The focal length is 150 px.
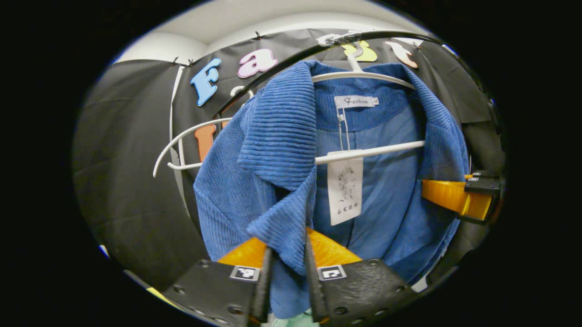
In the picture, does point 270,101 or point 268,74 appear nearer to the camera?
point 270,101

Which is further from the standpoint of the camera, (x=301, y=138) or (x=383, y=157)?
(x=383, y=157)

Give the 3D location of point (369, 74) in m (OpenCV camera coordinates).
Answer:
(0.081, -0.106, 0.103)

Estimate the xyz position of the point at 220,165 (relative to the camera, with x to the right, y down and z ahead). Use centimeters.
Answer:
(-6.5, 0.0, 12.6)

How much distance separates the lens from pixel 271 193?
4.06 inches

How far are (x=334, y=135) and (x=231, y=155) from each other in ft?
0.319

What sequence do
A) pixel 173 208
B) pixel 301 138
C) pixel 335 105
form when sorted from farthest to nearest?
1. pixel 173 208
2. pixel 335 105
3. pixel 301 138

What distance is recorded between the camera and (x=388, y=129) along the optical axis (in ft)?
0.388

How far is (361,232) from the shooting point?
0.477 feet

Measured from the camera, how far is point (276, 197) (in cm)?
10.4

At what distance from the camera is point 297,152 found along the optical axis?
0.094 m

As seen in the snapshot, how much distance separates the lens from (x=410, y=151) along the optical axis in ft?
0.364

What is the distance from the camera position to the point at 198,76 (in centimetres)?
58.9

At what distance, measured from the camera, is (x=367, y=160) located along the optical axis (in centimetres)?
12.4

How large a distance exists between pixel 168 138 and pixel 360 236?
0.894m

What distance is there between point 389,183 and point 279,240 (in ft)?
0.405

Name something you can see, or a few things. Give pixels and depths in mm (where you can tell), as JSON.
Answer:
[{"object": "blue corduroy jacket", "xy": [268, 150], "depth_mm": 93}, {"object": "paper tag", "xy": [344, 190], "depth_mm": 131}, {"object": "black rail", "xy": [283, 64], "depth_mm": 169}, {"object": "empty white hanger", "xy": [182, 145]}]

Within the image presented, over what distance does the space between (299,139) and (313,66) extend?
0.296 ft
